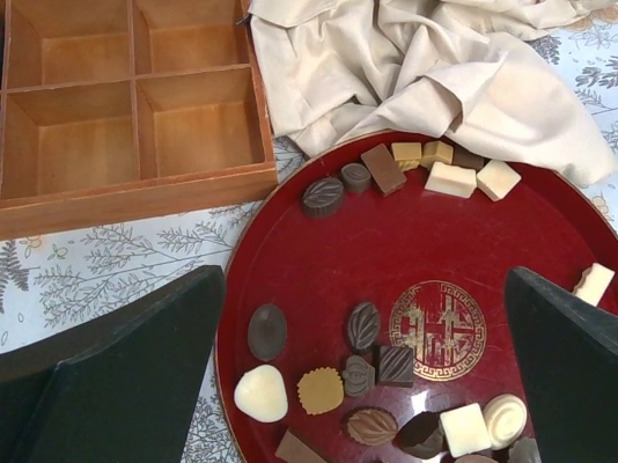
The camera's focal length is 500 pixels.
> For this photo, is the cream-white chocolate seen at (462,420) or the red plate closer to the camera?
cream-white chocolate
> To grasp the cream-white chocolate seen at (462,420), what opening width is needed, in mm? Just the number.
26
